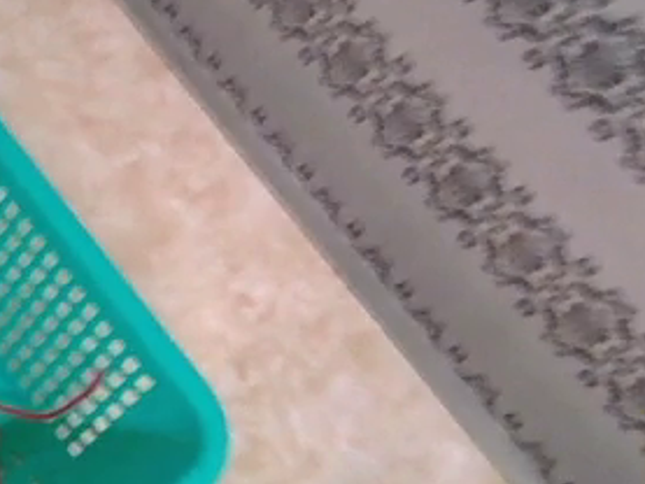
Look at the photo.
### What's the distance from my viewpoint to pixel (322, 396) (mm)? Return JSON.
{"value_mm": 593}

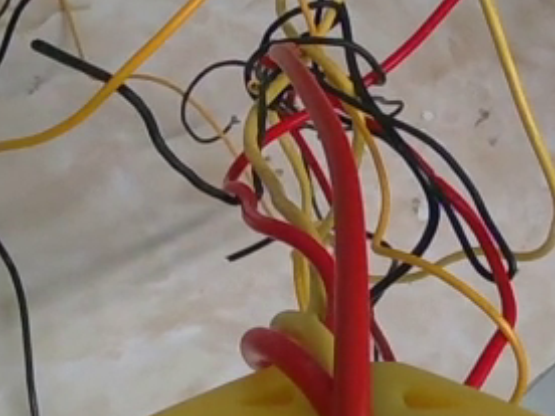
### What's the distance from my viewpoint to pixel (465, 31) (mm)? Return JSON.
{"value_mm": 466}

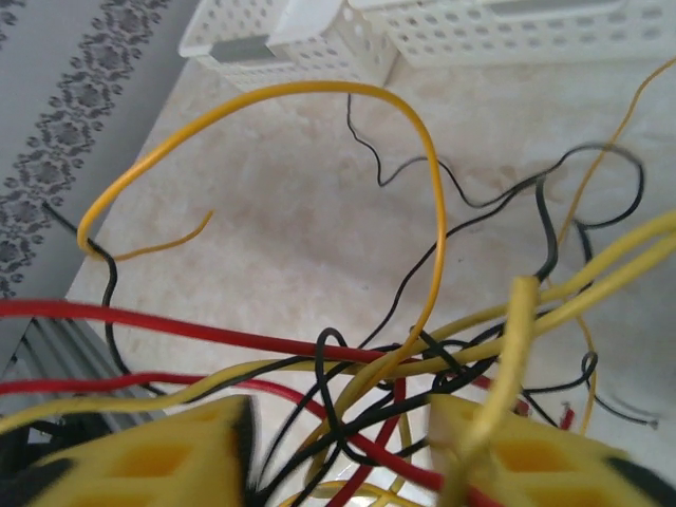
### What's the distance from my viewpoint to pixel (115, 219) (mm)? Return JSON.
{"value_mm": 546}

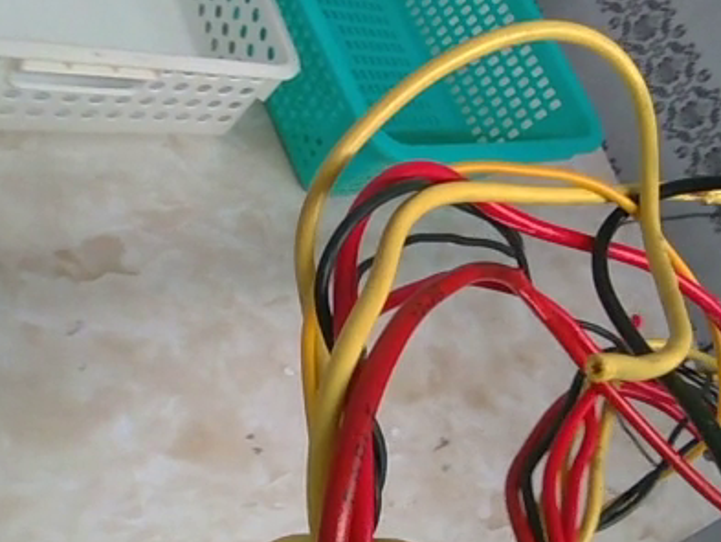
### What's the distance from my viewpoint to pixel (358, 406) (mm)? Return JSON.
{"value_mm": 81}

